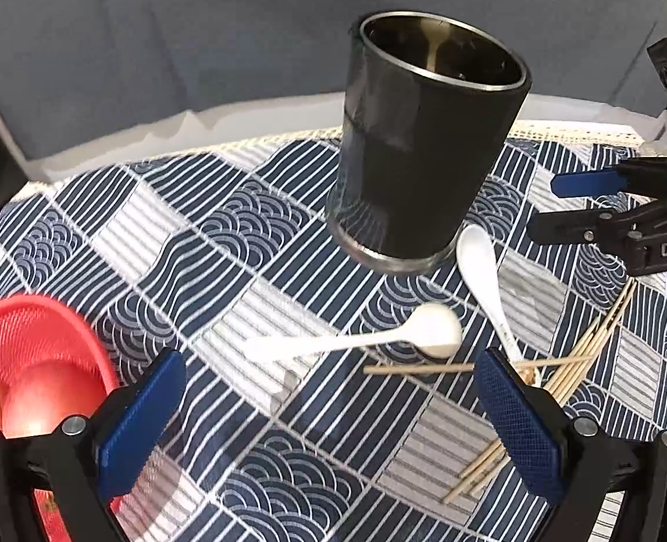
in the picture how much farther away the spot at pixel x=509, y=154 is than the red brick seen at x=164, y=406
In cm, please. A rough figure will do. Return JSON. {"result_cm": null}
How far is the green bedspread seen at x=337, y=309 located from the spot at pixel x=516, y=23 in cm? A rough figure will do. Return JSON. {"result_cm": null}
